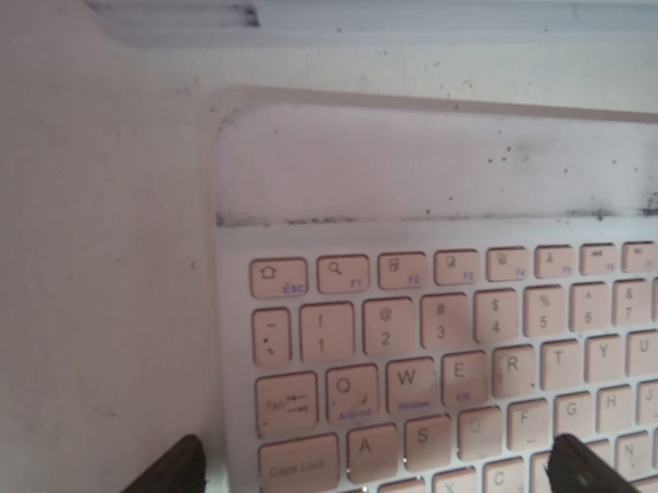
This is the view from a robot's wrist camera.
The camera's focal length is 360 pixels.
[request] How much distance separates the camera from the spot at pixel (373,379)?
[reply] Around 10.6 centimetres.
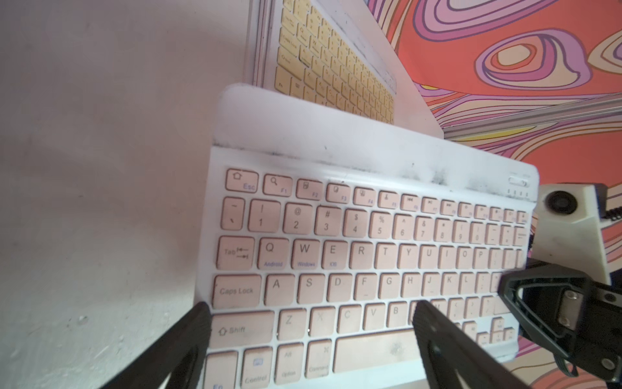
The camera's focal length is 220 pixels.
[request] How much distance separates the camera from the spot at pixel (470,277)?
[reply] Around 15.3 centimetres.
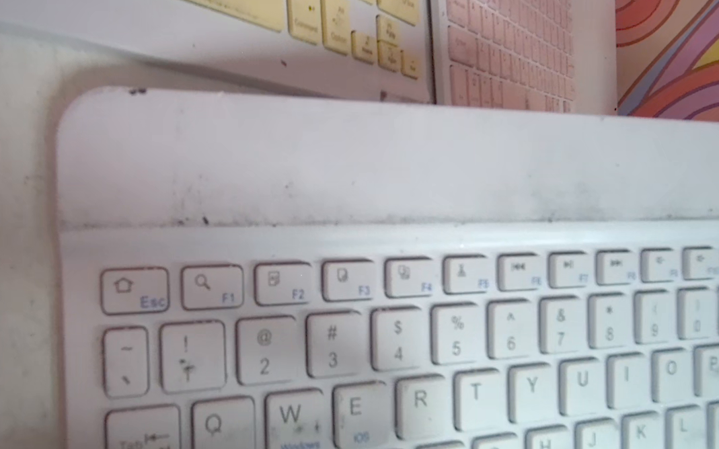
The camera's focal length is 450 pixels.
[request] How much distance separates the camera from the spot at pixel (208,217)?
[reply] Around 9.5 centimetres.
